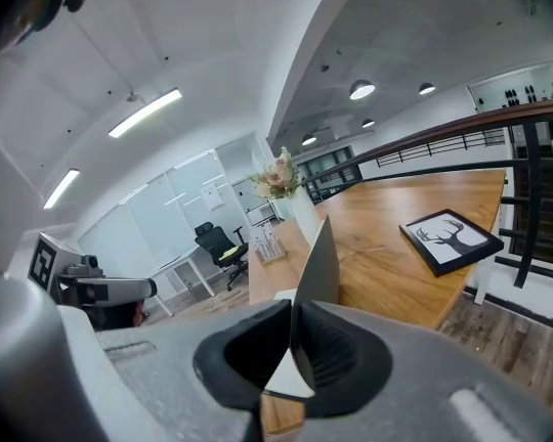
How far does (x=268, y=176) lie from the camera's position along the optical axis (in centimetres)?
41.1

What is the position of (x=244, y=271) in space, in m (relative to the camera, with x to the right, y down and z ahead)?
(-0.555, 0.854, 2.548)

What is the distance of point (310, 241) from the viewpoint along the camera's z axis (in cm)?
49.2

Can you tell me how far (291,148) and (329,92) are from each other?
2.24 metres

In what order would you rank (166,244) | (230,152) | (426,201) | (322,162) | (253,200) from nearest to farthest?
(426,201) → (166,244) → (230,152) → (253,200) → (322,162)

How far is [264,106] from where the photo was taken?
8.200 ft

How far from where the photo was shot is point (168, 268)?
86.19 inches

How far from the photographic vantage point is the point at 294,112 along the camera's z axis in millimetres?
4088

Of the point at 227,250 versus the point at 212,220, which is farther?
the point at 212,220

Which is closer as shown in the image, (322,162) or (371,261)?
(371,261)

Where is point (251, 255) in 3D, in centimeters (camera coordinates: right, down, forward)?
(-12.3, 16.6, 74.3)

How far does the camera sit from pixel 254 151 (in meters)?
3.52

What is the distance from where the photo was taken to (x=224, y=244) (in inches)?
102.11

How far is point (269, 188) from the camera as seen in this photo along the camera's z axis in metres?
0.41

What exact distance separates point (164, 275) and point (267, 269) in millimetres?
3505

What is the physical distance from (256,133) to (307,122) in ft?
9.23

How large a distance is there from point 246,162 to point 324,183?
404.4 cm

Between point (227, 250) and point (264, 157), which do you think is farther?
point (264, 157)

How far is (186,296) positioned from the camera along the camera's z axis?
275.1cm

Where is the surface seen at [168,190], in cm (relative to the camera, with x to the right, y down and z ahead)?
(-224.8, -62.8, 291.2)

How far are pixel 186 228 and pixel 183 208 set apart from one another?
1.387ft

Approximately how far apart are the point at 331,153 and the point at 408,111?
344.0 centimetres

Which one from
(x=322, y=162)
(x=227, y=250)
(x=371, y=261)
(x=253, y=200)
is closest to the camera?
(x=371, y=261)
